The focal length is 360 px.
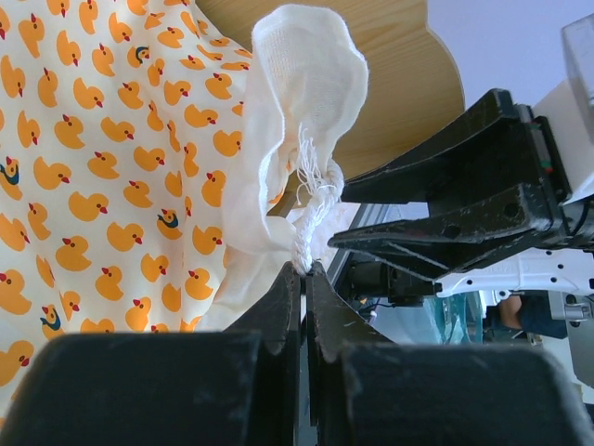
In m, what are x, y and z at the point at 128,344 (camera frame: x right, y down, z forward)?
(-0.016, 0.011, 0.034)

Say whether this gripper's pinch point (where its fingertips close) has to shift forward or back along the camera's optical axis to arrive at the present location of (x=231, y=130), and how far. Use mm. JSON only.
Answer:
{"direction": "forward", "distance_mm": 40}

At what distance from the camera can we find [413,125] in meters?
0.269

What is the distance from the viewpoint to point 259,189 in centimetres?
15.1

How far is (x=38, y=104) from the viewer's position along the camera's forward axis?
0.538ft

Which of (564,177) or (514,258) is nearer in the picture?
(564,177)

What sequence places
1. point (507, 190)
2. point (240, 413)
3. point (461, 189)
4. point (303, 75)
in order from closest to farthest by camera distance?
1. point (240, 413)
2. point (303, 75)
3. point (507, 190)
4. point (461, 189)

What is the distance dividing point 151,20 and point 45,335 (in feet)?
0.598

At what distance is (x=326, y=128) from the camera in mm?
155

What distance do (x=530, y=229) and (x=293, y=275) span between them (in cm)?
12.5

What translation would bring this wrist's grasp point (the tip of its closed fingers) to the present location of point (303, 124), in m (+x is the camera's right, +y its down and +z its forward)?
(0.000, -0.061, 0.005)

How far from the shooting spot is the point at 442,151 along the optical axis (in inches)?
8.37

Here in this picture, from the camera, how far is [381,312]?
725mm

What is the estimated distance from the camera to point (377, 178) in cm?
23.7

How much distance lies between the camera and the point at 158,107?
20.3cm

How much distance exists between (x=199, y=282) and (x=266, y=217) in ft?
0.187

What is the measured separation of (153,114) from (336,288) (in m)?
0.430

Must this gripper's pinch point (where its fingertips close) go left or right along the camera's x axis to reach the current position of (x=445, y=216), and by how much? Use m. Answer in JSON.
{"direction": "right", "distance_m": 0.079}

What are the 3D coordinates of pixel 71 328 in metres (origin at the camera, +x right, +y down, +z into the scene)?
(-0.107, 0.048, 0.166)

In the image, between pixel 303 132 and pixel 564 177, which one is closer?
pixel 303 132

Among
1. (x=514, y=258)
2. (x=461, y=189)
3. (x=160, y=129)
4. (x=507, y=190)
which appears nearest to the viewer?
(x=507, y=190)

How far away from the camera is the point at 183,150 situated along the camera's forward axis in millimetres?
195

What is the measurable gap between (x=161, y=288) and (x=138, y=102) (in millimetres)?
105

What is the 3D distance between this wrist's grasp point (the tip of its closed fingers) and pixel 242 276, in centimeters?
5.9

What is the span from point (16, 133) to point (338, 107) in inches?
5.31

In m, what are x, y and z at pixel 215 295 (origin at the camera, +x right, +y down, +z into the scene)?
(-0.047, 0.039, 0.198)

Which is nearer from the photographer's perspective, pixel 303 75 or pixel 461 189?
pixel 303 75
